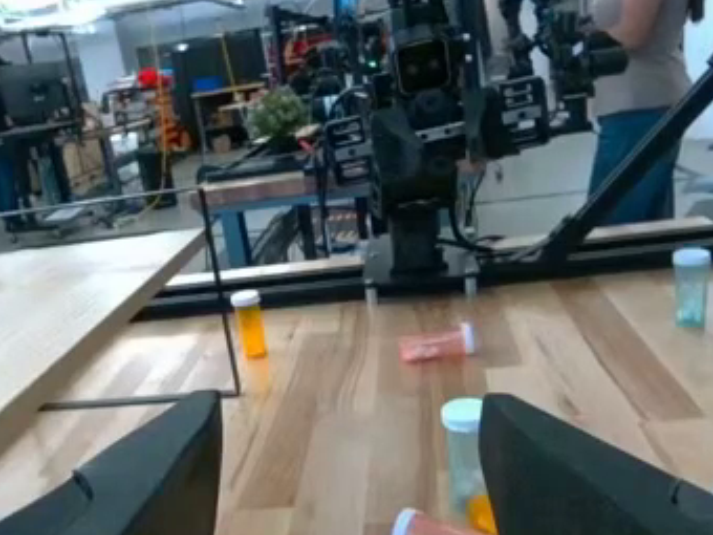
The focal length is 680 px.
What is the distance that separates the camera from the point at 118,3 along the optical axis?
4.420 m

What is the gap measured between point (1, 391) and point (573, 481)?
0.269 m

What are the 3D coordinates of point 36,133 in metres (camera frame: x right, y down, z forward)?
(-2.088, -0.876, 4.318)

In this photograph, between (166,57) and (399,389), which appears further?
(166,57)

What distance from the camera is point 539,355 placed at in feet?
1.902

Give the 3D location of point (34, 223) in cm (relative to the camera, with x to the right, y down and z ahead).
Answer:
(-220.6, -30.3, 450.2)

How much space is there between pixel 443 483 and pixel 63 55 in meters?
4.691

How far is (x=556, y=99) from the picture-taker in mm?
583

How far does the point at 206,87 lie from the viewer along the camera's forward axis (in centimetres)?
448.9

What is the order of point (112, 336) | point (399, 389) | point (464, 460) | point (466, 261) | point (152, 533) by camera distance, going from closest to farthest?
point (152, 533) < point (112, 336) < point (464, 460) < point (399, 389) < point (466, 261)

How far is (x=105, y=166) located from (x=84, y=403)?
432.0 cm

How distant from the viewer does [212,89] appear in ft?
14.746

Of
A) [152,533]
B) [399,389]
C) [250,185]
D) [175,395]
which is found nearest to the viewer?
[152,533]

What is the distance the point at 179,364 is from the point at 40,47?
14.694ft

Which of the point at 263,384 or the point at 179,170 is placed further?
the point at 179,170

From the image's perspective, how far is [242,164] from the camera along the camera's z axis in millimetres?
2051

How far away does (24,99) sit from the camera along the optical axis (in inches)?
169.59

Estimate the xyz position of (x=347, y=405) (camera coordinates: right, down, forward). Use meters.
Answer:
(-0.008, 0.110, 0.533)

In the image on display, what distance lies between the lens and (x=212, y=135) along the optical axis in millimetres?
4545

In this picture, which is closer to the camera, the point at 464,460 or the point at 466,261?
the point at 464,460

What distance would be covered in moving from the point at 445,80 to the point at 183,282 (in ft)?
1.411

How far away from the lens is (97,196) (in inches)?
180.29

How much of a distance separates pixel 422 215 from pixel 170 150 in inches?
162.02
